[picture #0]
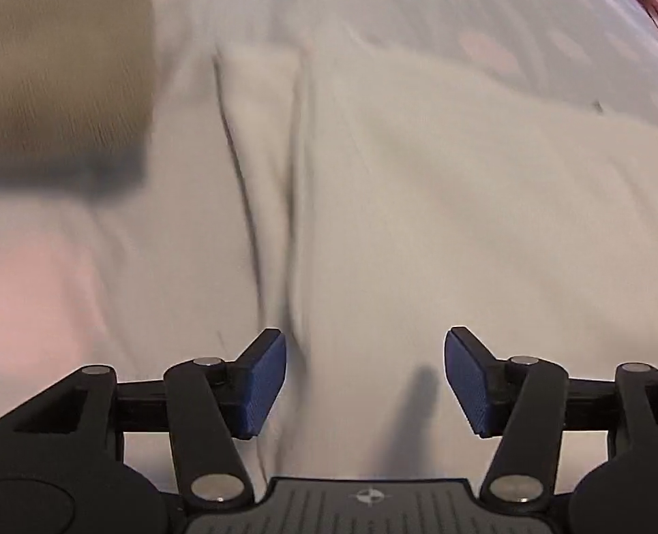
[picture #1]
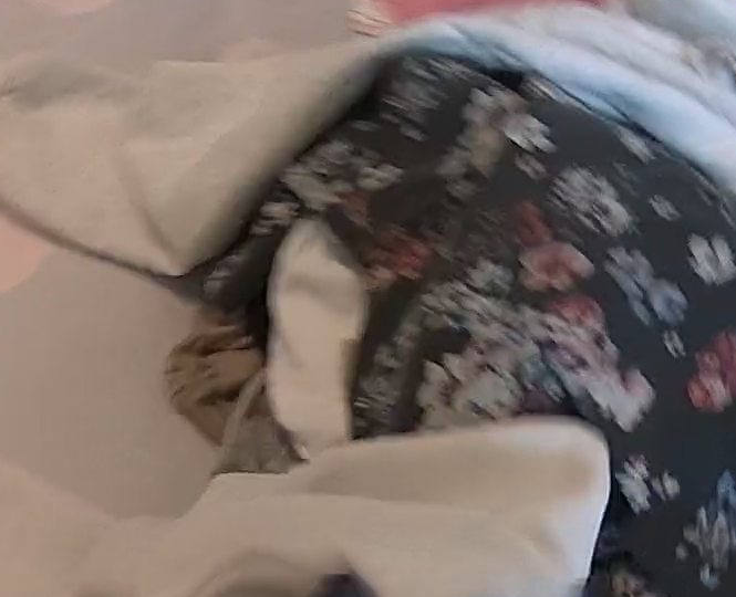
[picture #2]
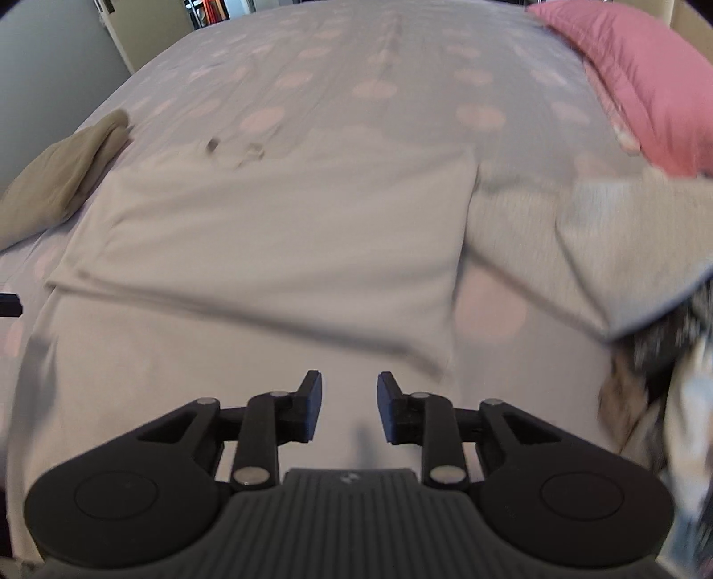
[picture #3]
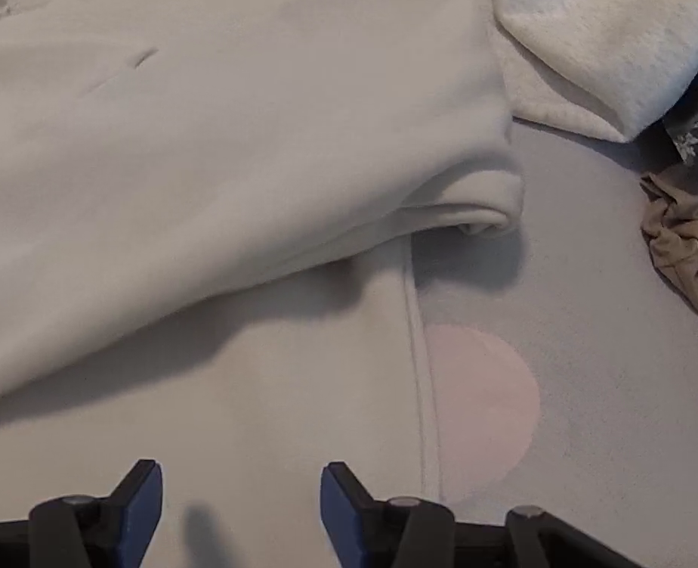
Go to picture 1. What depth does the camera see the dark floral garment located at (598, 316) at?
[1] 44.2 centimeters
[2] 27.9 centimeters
2
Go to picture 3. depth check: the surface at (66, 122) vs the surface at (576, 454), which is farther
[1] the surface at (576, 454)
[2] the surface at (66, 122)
2
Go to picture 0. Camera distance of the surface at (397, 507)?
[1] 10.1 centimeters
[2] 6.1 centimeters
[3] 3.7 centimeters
2
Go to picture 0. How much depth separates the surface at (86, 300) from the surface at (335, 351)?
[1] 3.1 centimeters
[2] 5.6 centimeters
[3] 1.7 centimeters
1
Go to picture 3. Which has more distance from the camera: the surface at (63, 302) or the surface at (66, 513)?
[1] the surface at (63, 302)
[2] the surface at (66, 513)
1
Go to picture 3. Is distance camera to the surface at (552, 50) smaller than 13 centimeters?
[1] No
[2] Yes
1
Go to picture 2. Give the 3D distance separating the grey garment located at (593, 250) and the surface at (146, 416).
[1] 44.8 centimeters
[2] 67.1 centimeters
1
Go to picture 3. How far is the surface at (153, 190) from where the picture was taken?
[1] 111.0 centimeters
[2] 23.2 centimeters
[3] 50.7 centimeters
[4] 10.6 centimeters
2
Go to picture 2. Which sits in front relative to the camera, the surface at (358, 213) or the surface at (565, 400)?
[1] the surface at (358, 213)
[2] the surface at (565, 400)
2
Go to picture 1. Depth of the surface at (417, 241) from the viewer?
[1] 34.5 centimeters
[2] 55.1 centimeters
1
